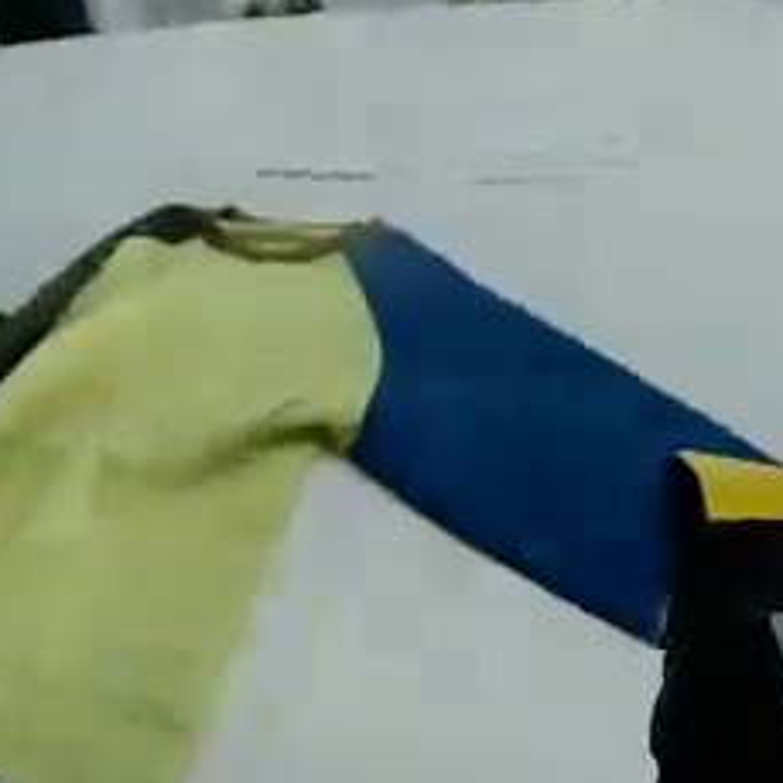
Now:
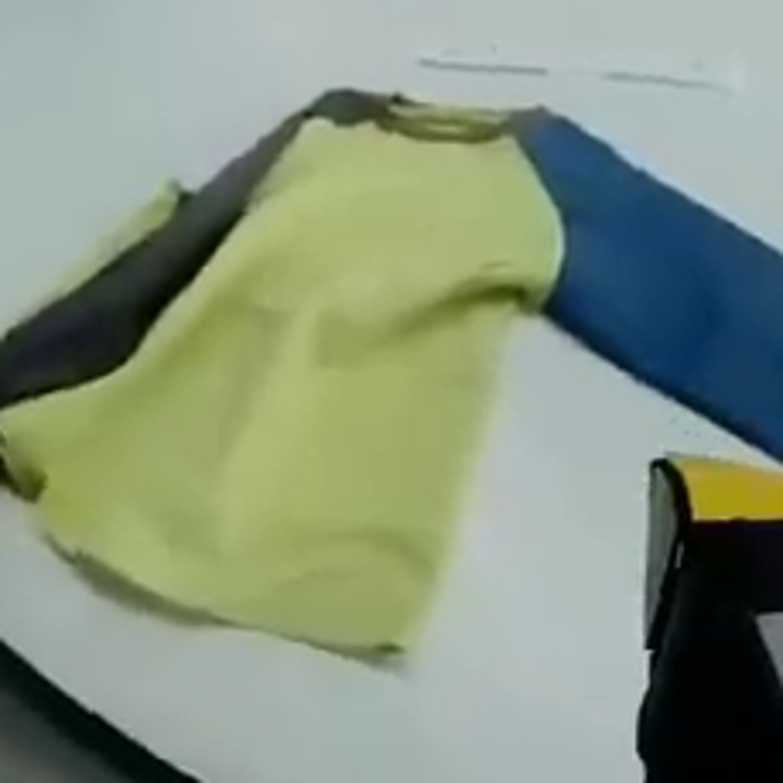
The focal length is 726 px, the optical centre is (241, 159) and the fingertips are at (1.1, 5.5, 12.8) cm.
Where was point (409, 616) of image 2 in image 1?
out of view
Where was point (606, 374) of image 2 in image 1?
[414, 524]
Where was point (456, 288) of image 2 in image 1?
[252, 428]
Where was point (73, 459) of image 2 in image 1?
out of view
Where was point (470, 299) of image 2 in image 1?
[267, 439]
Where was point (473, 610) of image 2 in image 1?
[236, 780]
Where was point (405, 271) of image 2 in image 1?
[199, 408]
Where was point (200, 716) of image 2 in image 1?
out of view
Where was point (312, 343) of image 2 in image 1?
[92, 484]
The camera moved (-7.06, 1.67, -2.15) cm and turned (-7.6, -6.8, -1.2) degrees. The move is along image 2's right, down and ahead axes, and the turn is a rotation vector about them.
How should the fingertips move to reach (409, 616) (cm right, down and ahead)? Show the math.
Same point in image 1: out of view, so can't triangulate
Estimated depth ≈ 22.4 cm
Right of the camera ≈ 6.2 cm
Down from the camera ≈ 16.9 cm
Offset = (right, down, depth) − fingertips = (6.2, 16.9, 22.4) − (1.1, 5.5, 12.8) = (5.1, 11.4, 9.6) cm
Between the fingers? no
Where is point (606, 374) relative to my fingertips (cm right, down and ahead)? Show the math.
Same point in image 1: (414, 524)
Lens distortion: too large to triangulate
Estimated depth ≈ 30.1 cm
Right of the camera ≈ 17.3 cm
Down from the camera ≈ 10.2 cm
Offset = (right, down, depth) − fingertips = (17.3, 10.2, 30.1) − (1.1, 5.5, 12.8) = (16.2, 4.7, 17.3) cm
Between the fingers? no
